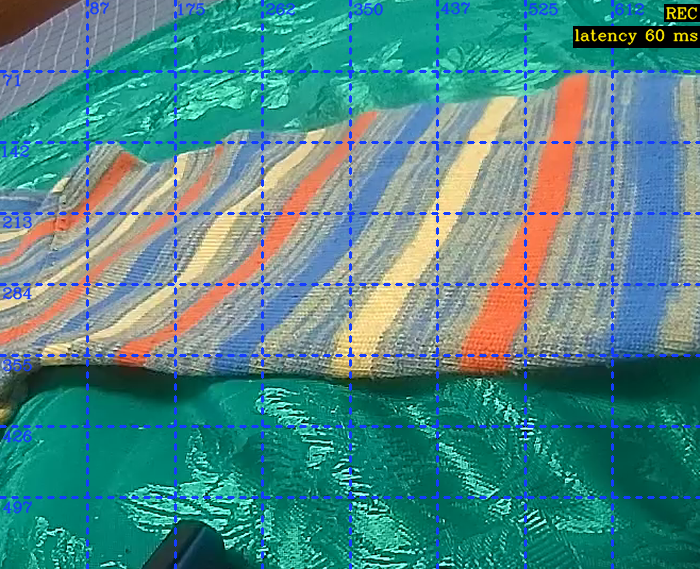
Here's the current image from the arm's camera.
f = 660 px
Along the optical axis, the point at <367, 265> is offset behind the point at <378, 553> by 2.5 in.
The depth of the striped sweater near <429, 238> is 6.3 in.
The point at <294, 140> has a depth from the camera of 9.8 in.
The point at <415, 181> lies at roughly 7.3 in from the camera.
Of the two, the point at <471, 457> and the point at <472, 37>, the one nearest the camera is the point at <471, 457>.
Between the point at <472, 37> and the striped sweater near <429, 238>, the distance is 5.9 in.
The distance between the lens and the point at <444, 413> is 4.6 in.
